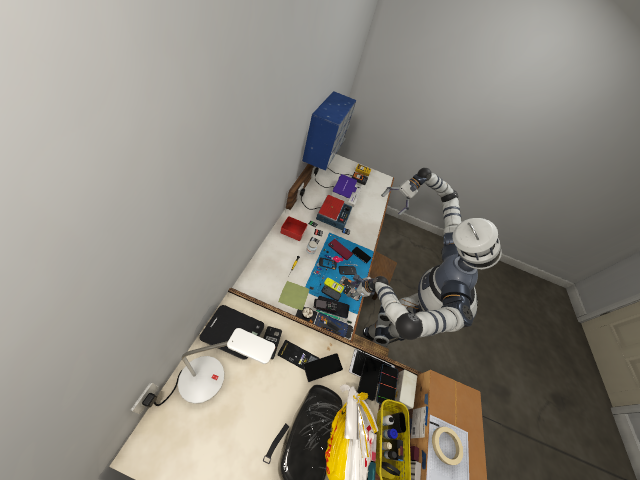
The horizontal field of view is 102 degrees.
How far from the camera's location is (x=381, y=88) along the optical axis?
219.9 cm

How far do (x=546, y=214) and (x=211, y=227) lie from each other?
3018 mm

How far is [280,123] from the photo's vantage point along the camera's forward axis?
1.014 m

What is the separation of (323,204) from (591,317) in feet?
9.892

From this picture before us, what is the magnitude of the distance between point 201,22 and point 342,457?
3.954ft

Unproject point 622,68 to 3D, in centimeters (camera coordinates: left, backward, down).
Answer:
(-195.8, -167.7, -111.0)

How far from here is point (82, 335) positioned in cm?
49.1

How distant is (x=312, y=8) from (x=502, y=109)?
1.877 metres

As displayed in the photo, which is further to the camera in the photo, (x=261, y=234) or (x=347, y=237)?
(x=347, y=237)

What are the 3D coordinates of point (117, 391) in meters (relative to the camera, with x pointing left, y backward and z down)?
(0.535, -0.684, 0.400)

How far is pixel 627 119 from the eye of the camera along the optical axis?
183.6 centimetres

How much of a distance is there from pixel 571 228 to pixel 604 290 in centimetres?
74.8

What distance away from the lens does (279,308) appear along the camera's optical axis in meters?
1.239

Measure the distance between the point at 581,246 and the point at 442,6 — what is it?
256.3 centimetres

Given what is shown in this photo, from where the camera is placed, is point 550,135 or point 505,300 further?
point 505,300

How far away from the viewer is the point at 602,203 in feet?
7.405

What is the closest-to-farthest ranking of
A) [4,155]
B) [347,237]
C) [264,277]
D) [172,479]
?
[4,155] < [172,479] < [264,277] < [347,237]

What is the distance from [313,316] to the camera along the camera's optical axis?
1251 millimetres

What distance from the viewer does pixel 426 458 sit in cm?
88.3

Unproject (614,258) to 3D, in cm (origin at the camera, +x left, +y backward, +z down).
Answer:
(-291.1, -256.0, 18.3)

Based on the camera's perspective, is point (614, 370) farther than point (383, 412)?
Yes

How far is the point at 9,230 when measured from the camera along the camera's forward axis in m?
0.314

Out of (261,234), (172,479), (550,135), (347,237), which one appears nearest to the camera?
(172,479)
